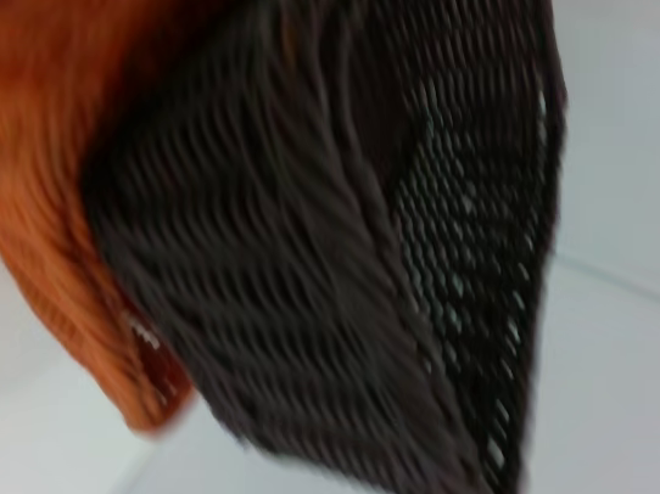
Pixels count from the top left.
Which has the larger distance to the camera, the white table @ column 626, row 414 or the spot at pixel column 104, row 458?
The white table @ column 626, row 414.
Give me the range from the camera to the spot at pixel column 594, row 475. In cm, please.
56.4 cm.
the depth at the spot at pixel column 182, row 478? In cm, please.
58.1 cm.
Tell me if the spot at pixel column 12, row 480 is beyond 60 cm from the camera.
No.
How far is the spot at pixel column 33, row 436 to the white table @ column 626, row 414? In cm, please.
43.5 cm.
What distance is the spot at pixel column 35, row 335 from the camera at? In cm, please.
35.8 cm.
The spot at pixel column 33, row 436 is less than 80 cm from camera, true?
Yes.
